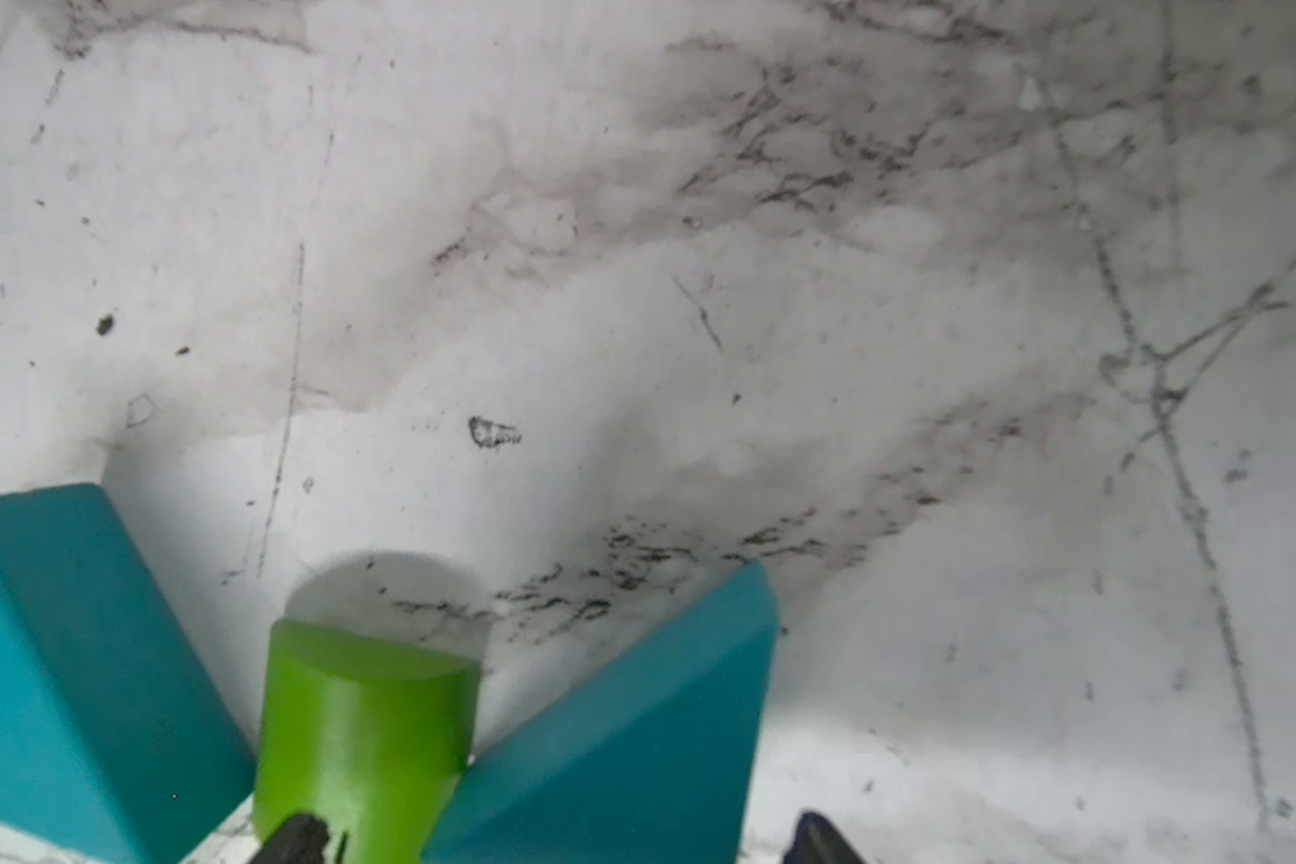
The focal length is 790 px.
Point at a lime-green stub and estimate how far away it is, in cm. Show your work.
Location: (366, 705)
Edge pixels: (261, 737), (457, 780)
Apparent size = sqrt((457 - 261)^2 + (780 - 737)^2) = 201 px
True size ≈ 3.1 cm
Depth = focal length * true size / apparent size = 790 * 3.1 / 201 = 12.2 cm
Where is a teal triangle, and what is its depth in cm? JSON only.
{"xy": [78, 739], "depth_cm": 11.2}
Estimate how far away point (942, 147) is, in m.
0.117
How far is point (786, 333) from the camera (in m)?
0.122
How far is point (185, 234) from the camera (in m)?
0.137
